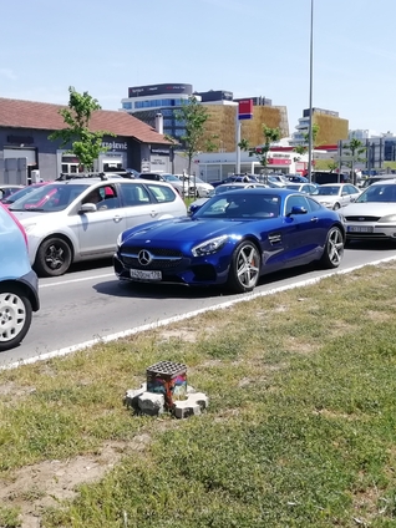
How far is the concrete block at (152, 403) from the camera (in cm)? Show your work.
Endpoints: (137, 403), (164, 403)
Actual span ≈ 17.4 cm
Span in the image = 164 - 137 = 27 px
Focal length ≈ 670 px
Depth = focal length · actual span / span in the image = 670 · 17.4 / 27 = 431.8 cm
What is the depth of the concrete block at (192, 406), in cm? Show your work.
Endpoints: (172, 409), (208, 400)
Actual span ≈ 24.0 cm
Span in the image = √((208 - 172)² + (409 - 400)²) = 37 px
Depth = focal length · actual span / span in the image = 670 · 24.0 / 37 = 434.6 cm
